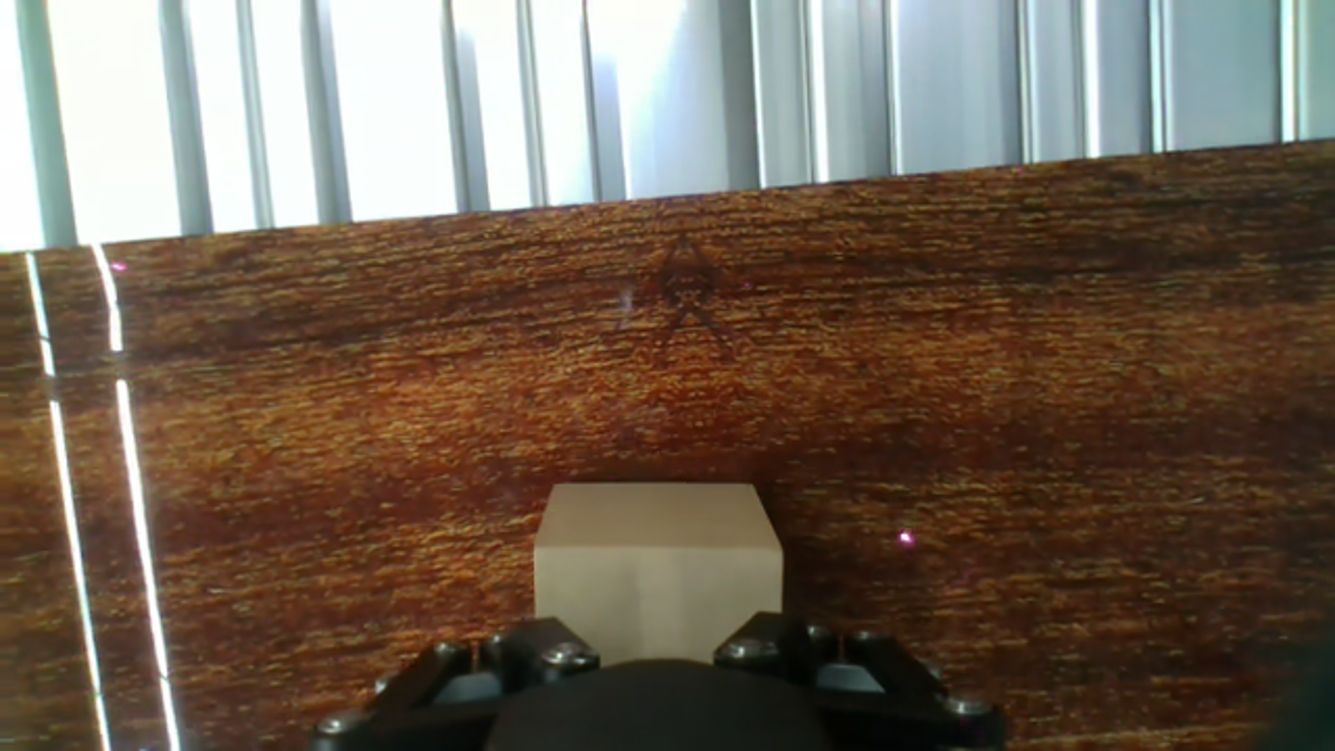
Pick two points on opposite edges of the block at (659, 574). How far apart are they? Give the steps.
True size ≈ 4.8 cm
Edges: (535, 574), (781, 574)
Size in the image = 781 − 535 = 246 px
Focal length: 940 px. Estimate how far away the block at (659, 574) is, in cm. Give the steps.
Depth = focal length × true size / size in the image = 940 × 4.8 / 246 = 18.3 cm
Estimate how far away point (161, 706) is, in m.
0.284
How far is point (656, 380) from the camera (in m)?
0.280
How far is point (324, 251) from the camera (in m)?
0.275
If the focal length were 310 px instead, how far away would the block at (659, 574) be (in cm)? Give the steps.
Depth = focal length × true size / size in the image = 310 × 4.8 / 246 = 6.0 cm
